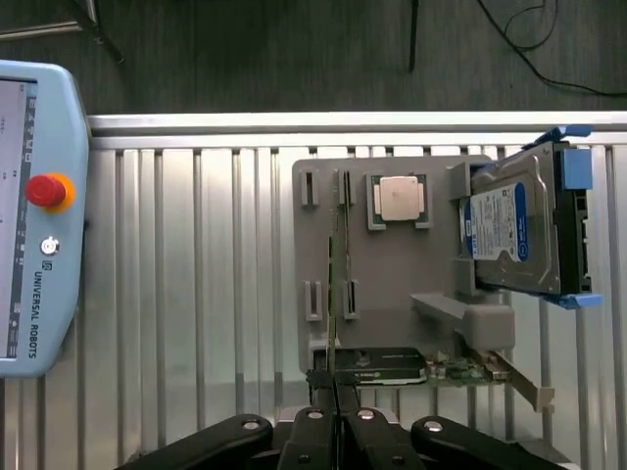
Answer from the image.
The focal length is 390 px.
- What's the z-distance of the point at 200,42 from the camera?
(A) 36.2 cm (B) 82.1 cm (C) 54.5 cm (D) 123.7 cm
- D
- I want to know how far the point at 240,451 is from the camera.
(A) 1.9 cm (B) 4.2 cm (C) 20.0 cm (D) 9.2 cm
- D
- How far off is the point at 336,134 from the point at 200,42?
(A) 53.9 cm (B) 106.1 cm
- B
